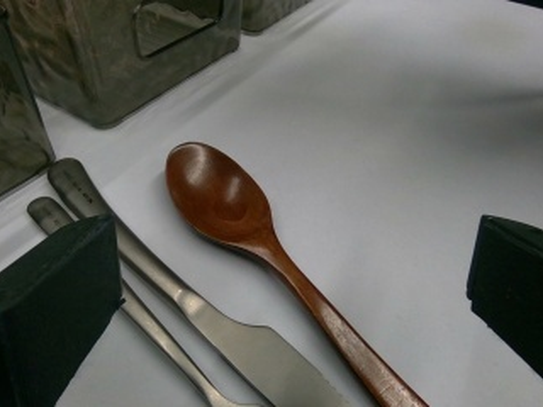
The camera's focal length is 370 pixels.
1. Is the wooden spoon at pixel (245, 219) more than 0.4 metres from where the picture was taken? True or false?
False
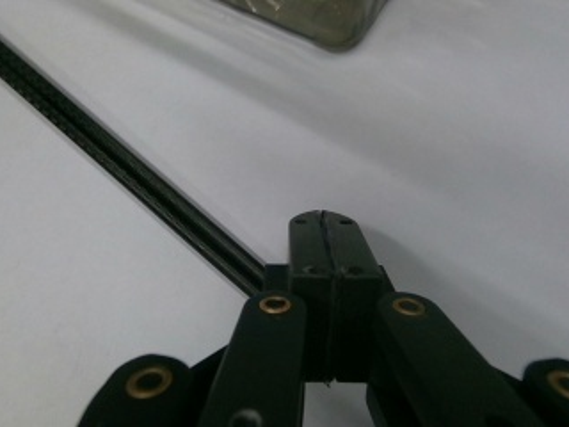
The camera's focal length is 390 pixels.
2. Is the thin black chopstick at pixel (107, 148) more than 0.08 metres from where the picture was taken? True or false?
True
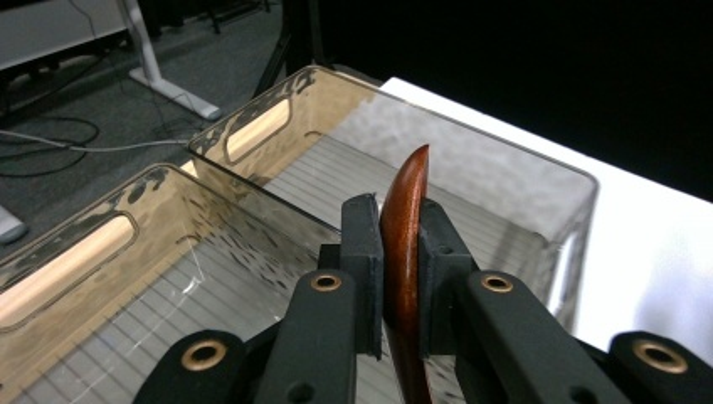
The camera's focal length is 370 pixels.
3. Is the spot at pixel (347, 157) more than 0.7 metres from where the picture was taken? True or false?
False
